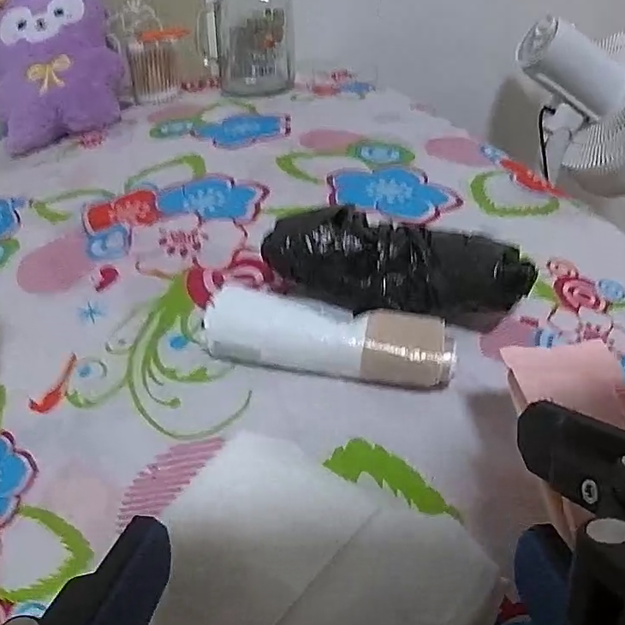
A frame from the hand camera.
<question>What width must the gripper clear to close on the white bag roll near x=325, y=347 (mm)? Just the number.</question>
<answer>26</answer>
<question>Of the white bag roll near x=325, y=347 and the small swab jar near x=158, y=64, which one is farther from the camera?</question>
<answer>small swab jar</answer>
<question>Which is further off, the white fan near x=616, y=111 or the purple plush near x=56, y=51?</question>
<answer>white fan</answer>
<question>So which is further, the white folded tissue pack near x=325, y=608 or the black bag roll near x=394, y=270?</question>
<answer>black bag roll</answer>
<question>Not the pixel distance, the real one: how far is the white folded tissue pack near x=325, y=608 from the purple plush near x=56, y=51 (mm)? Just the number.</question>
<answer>521</answer>
